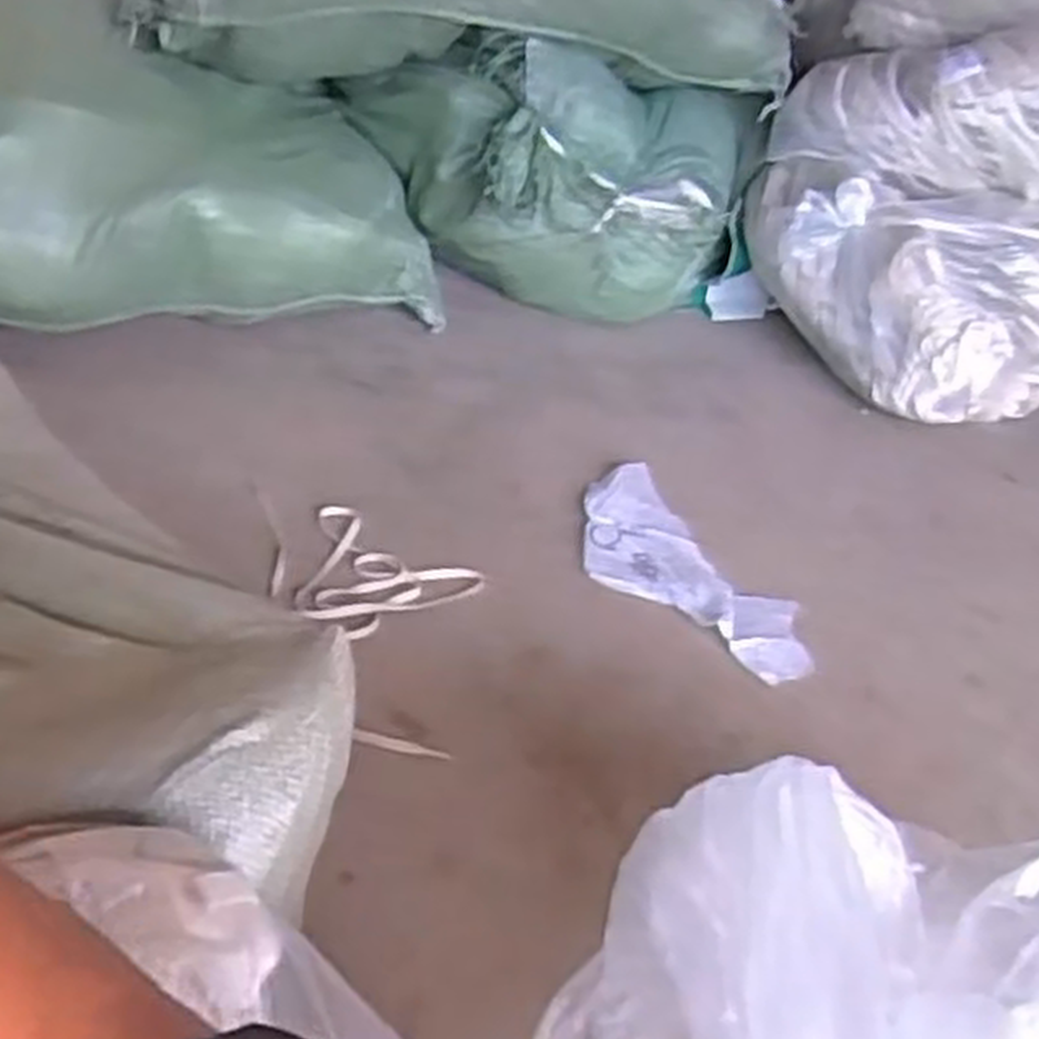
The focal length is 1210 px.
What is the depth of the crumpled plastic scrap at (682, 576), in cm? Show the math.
Edge pixels: (586, 490), (794, 682)
Physical size ≈ 26.0 cm
Apparent size = √((794 − 586)² + (682 − 490)²) = 283 px
Distance = focal length × physical size / apparent size = 1210 × 26.0 / 283 = 111.2 cm
